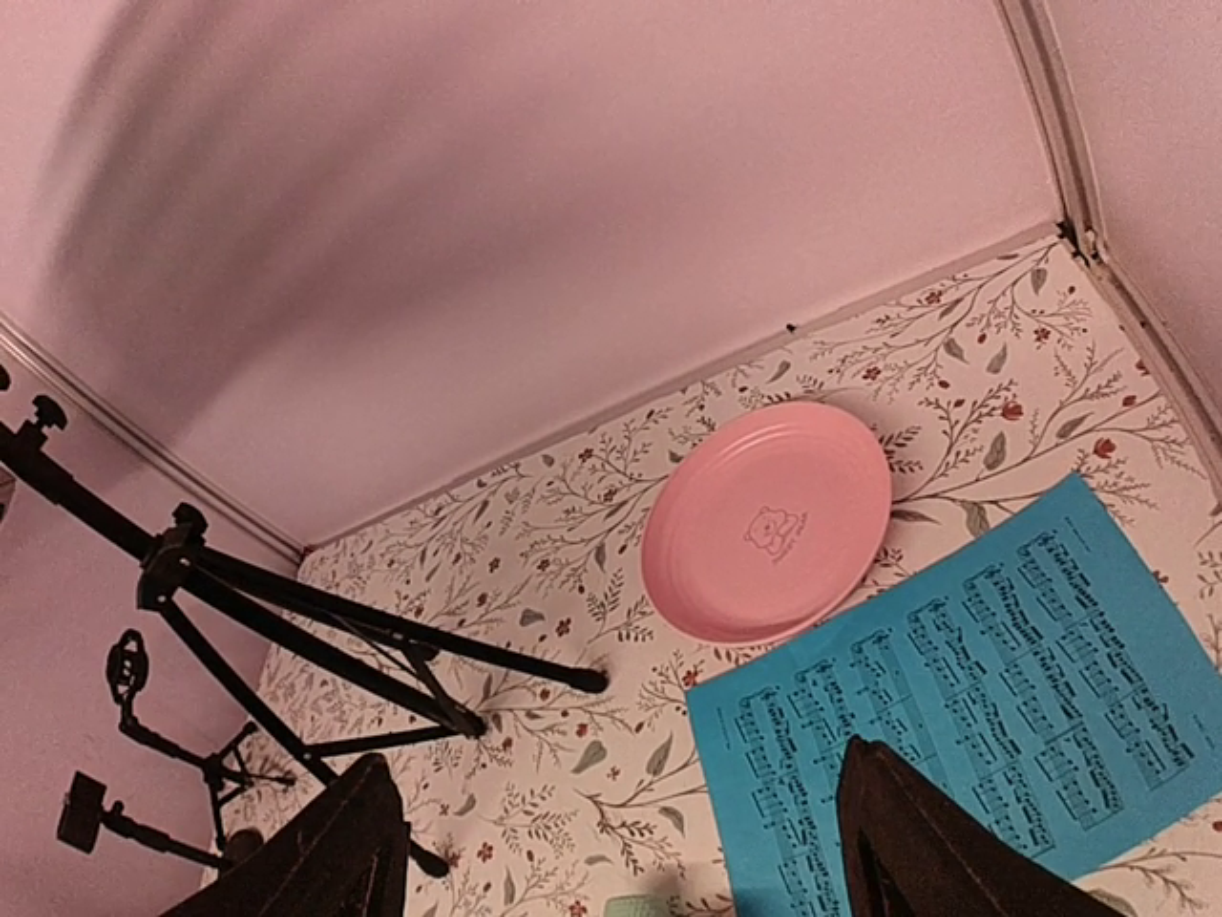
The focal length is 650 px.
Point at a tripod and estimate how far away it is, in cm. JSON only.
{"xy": [176, 558], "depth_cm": 33.6}
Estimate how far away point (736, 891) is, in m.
0.316
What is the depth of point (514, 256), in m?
0.575
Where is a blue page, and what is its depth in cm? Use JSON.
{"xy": [1028, 669], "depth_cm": 29.1}
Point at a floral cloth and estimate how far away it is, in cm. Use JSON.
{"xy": [999, 381], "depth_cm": 40.8}
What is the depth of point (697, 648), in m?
0.442
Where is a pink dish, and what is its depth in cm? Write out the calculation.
Location: (766, 526)
Edge pixels: (671, 623), (865, 429)
Span in pixels = sqrt((865 - 671)**2 + (623 - 429)**2) = 274 px
Real span ~ 19.3 cm
Depth = focal length * real span / span in pixels = 650 * 19.3 / 274 = 45.8 cm
